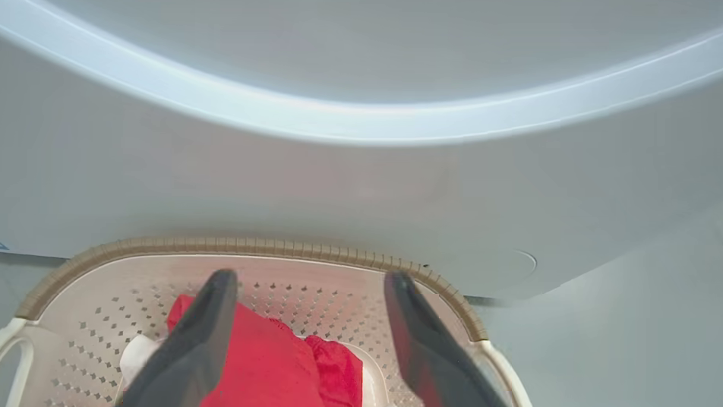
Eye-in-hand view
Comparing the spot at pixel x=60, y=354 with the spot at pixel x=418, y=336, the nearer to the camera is the spot at pixel x=418, y=336.
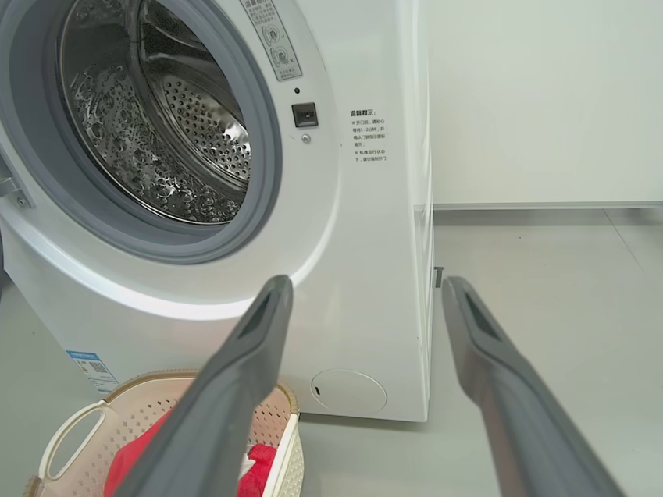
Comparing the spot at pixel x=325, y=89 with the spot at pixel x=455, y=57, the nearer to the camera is the spot at pixel x=325, y=89.
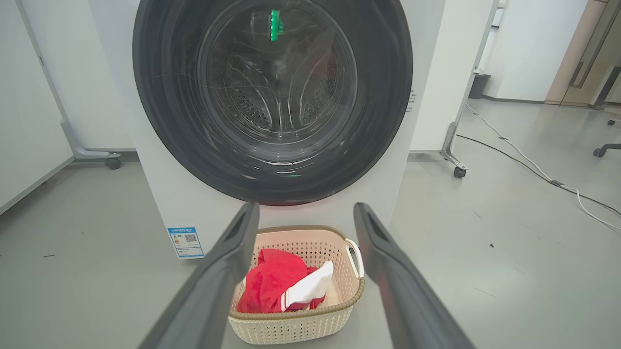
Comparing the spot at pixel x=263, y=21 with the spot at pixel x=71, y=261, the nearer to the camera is the spot at pixel x=263, y=21.
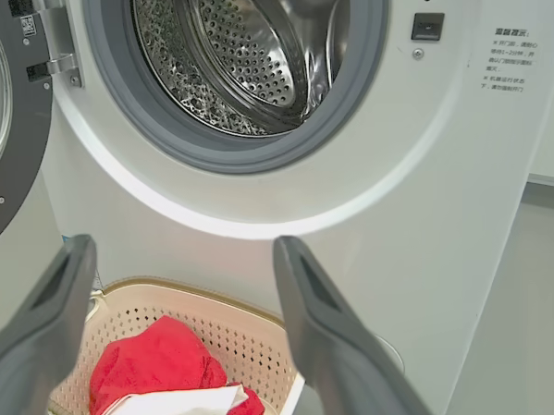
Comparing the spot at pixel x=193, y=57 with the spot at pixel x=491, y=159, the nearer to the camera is the spot at pixel x=491, y=159.
